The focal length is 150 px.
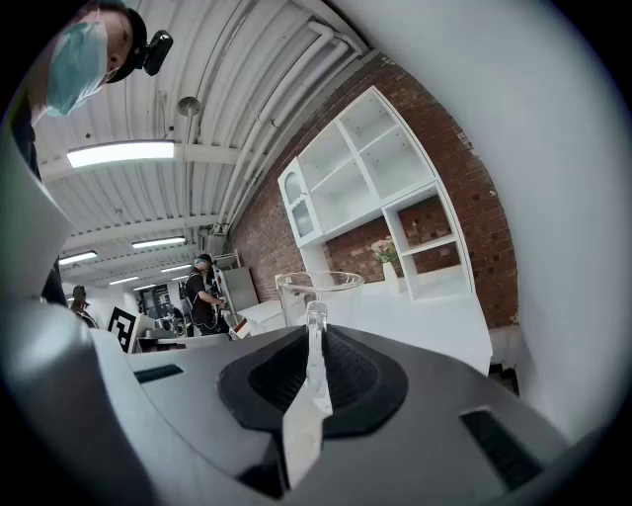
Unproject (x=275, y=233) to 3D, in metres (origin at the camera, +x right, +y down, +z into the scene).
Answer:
(-0.599, -0.270, 2.081)

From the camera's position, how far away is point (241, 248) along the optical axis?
324.6 centimetres

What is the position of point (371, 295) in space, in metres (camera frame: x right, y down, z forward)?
(0.414, 0.320, 1.067)

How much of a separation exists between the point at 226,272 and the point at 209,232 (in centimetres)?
178.2

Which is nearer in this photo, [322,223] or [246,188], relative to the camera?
[322,223]

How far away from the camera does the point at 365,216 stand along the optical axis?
0.836m

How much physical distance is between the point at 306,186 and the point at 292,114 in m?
1.043

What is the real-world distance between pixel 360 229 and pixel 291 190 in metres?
0.643

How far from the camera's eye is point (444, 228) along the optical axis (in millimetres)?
730

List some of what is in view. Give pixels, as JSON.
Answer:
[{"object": "cup wall", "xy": [318, 289]}]

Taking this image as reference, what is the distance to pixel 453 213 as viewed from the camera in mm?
480

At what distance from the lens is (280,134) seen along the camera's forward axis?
4.678 feet

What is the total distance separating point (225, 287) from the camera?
8.395 ft

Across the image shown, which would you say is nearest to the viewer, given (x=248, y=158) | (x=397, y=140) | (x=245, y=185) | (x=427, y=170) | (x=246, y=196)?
(x=427, y=170)

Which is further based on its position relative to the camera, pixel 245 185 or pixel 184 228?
pixel 184 228

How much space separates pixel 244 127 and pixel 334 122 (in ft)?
4.823

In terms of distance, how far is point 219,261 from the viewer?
3.305 m

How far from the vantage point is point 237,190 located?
7.502 feet
